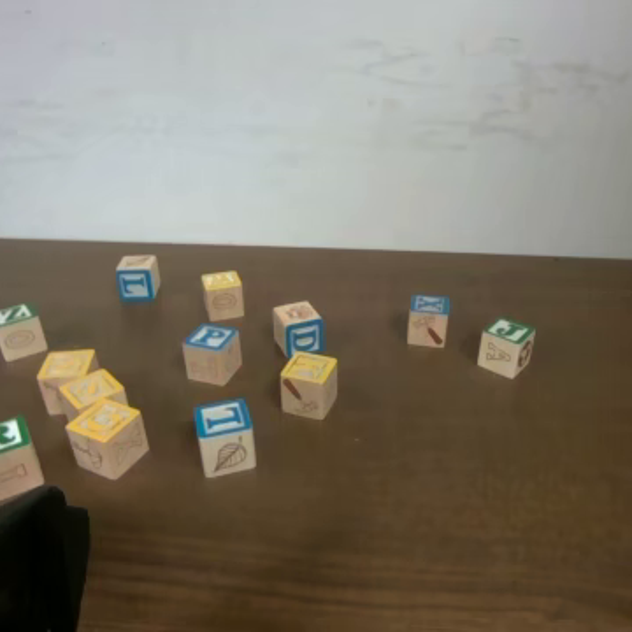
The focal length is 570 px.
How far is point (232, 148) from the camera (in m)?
0.583
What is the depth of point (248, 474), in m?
0.335
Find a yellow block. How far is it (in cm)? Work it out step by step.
Pixel: (309, 367)
Endpoints: (288, 363), (332, 371)
Size in pixels = √((332 − 288)² + (371 − 363)²) = 45 px
True size ≈ 3.0 cm
Distance from the camera = focal length × true size / size in pixels = 570 × 3.0 / 45 = 38.0 cm
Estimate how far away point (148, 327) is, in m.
0.479
